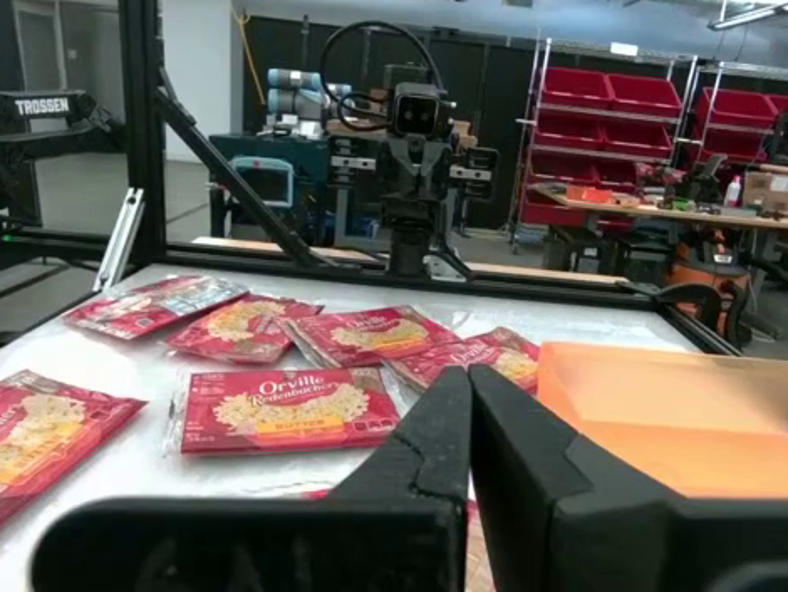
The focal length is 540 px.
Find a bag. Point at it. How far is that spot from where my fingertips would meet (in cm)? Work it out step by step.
Where the fingertips would meet: pixel (462, 385), depth: about 10.9 cm
Bag: pixel (287, 405), depth: about 41.3 cm
Ahead = object depth - fingertip depth = 41.3 - 10.9 = 30.4 cm
Right of the fingertips: about -10.4 cm
Down from the fingertips: about 6.7 cm
Straight-line distance = sqrt(ahead^2 + right^2 + down^2) = sqrt(30.4^2 + (-10.4)^2 + 6.7^2) = 32.8 cm
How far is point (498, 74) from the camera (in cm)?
438.4
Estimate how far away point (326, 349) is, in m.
0.510
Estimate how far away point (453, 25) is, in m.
4.559
